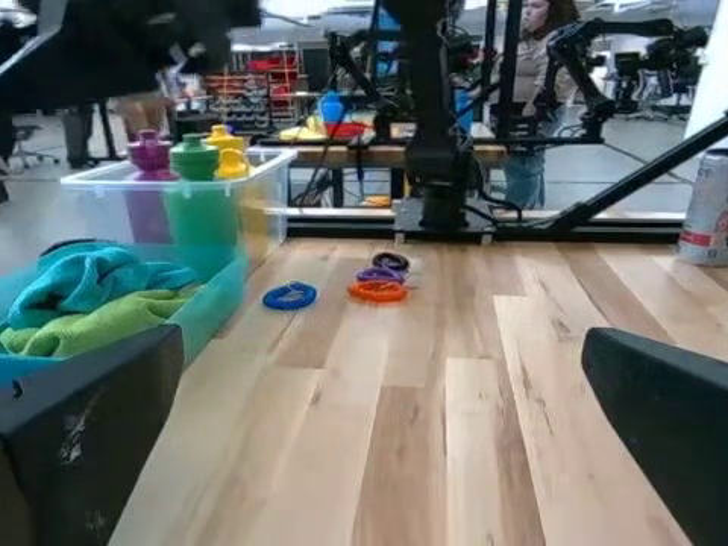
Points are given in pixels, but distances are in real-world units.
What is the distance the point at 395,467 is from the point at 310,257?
419 millimetres

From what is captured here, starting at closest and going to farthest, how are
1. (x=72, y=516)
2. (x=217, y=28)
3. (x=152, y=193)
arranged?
1. (x=72, y=516)
2. (x=217, y=28)
3. (x=152, y=193)

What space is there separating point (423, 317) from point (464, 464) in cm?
21.5

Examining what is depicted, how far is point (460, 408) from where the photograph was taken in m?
0.40

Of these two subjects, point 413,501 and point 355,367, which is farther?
point 355,367

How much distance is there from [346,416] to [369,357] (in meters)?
0.09

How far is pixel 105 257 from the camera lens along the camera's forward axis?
0.46 m

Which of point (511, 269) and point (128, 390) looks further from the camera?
point (511, 269)

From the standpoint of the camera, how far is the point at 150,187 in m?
0.56

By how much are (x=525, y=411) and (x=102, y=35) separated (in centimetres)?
37.7

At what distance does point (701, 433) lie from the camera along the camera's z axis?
76 mm

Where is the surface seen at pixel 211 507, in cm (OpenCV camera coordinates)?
(-9.7, 14.8, 30.3)

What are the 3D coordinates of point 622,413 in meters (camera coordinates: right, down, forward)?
(0.047, 0.026, 0.092)

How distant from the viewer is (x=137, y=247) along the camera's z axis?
584 millimetres

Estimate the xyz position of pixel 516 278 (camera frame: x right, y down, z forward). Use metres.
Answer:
(0.191, 0.007, 0.636)

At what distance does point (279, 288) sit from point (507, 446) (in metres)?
0.33

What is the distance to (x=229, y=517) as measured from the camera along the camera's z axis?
0.968ft

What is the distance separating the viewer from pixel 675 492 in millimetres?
81

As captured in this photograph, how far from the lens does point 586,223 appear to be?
78.6cm

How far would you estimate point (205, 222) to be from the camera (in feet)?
1.89

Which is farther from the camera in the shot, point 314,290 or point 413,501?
point 314,290

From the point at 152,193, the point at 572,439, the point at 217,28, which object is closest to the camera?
the point at 217,28

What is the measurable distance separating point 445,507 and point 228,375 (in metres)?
0.22
